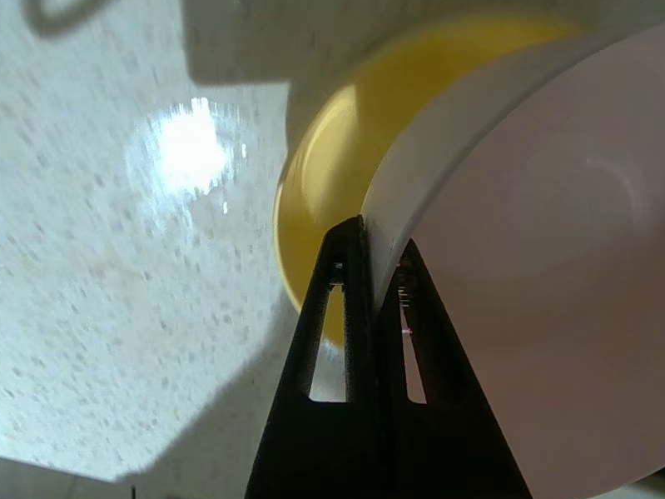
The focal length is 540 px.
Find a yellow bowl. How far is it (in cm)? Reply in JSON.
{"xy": [364, 116], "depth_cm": 19.6}
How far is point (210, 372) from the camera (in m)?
0.255
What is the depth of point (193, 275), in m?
0.226
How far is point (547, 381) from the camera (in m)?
0.183
